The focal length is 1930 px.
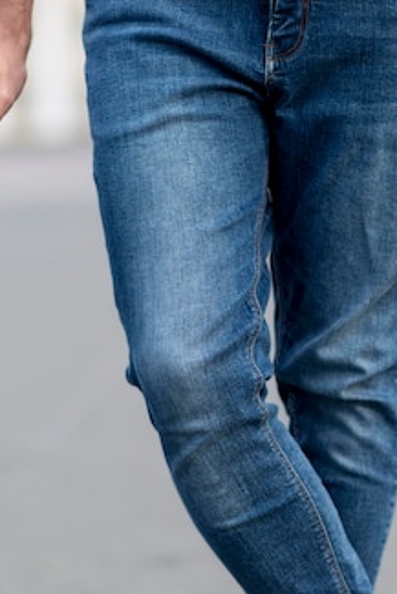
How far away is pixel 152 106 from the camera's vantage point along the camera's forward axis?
2.28 metres

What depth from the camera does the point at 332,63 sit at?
233 cm

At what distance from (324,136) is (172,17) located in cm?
24

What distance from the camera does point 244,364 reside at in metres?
2.28

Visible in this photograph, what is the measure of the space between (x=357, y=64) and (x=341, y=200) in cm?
17

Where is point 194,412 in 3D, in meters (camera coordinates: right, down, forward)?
(0.00, 0.13, 2.25)

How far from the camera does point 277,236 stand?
2457 millimetres

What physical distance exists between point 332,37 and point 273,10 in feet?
0.26

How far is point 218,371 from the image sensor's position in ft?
7.38

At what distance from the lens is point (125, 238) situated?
7.51 feet

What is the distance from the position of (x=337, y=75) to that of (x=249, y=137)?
0.13 metres

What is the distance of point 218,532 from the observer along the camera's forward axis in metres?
2.31

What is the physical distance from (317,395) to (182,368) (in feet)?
0.91

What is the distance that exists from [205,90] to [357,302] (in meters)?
0.33

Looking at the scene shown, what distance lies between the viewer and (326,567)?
2328 millimetres

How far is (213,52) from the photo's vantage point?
229 cm

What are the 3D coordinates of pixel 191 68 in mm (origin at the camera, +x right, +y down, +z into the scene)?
(-9, -271, 2297)

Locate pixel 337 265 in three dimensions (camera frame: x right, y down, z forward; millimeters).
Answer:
(173, -39, 2401)
